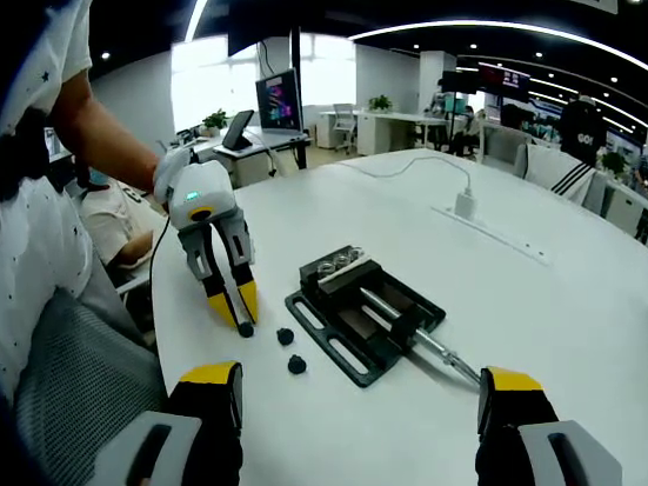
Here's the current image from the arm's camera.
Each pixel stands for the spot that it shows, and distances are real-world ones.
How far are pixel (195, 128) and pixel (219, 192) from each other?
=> 11.3 feet.
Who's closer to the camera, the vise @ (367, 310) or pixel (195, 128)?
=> The vise @ (367, 310).
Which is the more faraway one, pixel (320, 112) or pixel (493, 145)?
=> Pixel (320, 112).
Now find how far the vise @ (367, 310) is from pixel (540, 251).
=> 1.3 feet.
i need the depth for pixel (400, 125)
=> 11.7 feet.
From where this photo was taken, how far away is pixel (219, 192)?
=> 0.8 feet.
